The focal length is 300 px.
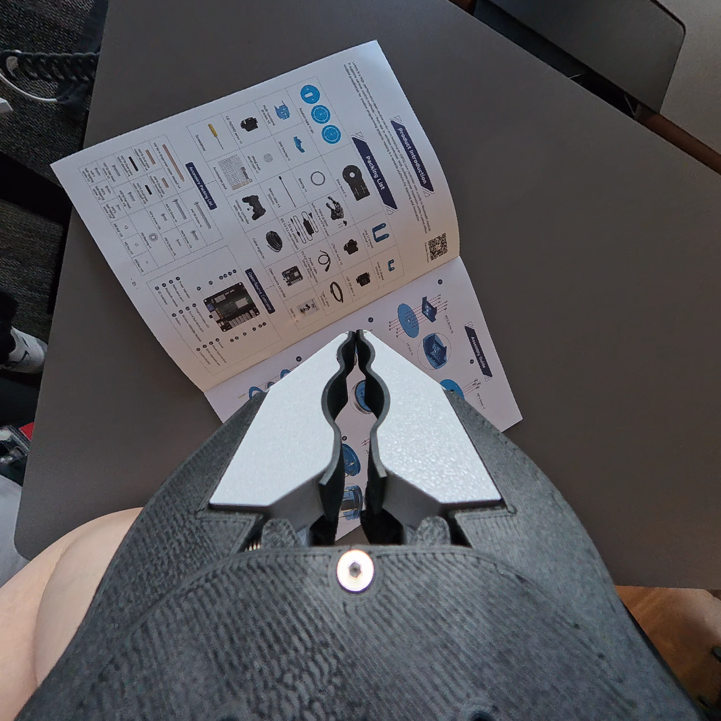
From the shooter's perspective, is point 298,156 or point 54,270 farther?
point 54,270

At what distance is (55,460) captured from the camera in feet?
0.835

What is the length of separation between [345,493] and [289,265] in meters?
0.238

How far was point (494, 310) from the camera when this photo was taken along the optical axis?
1.104ft

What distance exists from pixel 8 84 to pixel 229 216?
0.986 metres

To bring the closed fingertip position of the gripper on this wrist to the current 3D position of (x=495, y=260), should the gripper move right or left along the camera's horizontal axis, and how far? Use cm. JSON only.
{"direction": "right", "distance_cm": 14.7}

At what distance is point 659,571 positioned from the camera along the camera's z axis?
47.4 centimetres

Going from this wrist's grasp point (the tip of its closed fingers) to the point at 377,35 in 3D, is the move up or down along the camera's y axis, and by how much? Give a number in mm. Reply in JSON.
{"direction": "up", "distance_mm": 274}

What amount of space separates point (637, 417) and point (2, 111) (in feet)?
4.509

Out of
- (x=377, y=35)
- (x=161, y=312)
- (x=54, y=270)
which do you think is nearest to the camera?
(x=161, y=312)

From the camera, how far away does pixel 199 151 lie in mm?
242

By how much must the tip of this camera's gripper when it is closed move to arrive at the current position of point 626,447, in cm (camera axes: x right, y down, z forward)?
(36.8, 13.3, 26.4)

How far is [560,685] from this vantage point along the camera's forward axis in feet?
0.128

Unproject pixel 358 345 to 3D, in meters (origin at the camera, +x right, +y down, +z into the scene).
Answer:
(-0.001, -0.006, 0.126)

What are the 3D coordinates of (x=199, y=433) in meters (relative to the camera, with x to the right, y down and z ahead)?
(-0.149, 0.068, 0.280)

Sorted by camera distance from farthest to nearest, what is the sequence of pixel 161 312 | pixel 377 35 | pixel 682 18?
pixel 682 18, pixel 377 35, pixel 161 312

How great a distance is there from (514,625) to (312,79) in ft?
1.165

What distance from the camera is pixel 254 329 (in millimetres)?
266

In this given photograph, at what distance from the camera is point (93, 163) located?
0.755 feet

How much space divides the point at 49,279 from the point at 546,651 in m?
1.233

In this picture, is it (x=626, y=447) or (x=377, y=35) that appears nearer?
(x=377, y=35)

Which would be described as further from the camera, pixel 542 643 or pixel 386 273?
pixel 386 273

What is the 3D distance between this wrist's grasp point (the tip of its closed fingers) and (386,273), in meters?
0.157

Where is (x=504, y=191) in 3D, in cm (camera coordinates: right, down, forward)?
(15.1, -17.8, 31.8)

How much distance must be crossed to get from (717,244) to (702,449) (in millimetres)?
296

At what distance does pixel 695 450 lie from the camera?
1.486 feet

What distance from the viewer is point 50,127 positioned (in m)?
0.803
